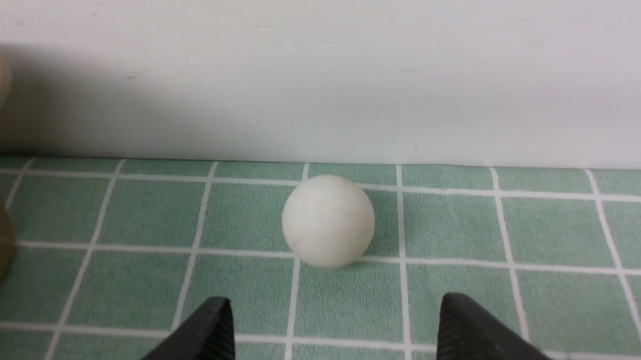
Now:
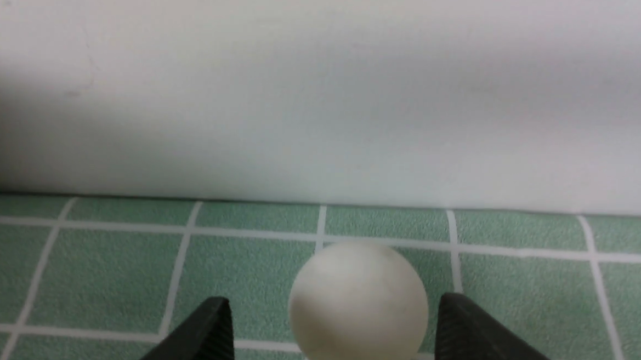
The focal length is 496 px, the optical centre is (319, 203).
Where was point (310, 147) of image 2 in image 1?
[295, 117]
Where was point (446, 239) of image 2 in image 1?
[394, 183]
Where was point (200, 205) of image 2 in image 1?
[217, 164]
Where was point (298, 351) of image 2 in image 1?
[289, 257]
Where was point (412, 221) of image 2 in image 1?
[370, 172]
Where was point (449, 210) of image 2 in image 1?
[397, 165]
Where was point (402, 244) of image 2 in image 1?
[363, 187]
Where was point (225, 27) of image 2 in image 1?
[238, 35]
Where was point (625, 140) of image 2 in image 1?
[511, 108]
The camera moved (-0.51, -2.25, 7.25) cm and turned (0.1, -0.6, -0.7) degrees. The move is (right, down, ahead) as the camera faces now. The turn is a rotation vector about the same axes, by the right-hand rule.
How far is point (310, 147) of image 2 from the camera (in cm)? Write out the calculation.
Match in image 1: (295, 117)
Lens distortion: small
Corrected for the turn = (295, 117) rotated by (-0.1, 0.6, 0.7) degrees = (301, 118)
Shift in y = 118 - 147 = -29 px
Pixels from centre = 118 - 203 = -85 px
Depth = (focal length · move down - pixels from centre · move ahead) / shift = (496 · (-2.25) - (-85) · 7.25) / (-29) = (-1116 - (-616.25)) / (-29) = -499.75 / (-29) = 17.2 cm
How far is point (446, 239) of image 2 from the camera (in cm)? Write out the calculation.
Match in image 1: (394, 183)
Lens distortion: small
Corrected for the turn = (394, 183) rotated by (-0.1, 0.6, 0.7) degrees = (400, 185)
Shift in y = 185 - 239 = -54 px
Pixels from centre = 185 - 203 = -18 px
Depth = (focal length · move down - pixels from centre · move ahead) / shift = (496 · (-2.25) - (-18) · 7.25) / (-54) = (-1116 - (-130.5)) / (-54) = -985.5 / (-54) = 18.2 cm
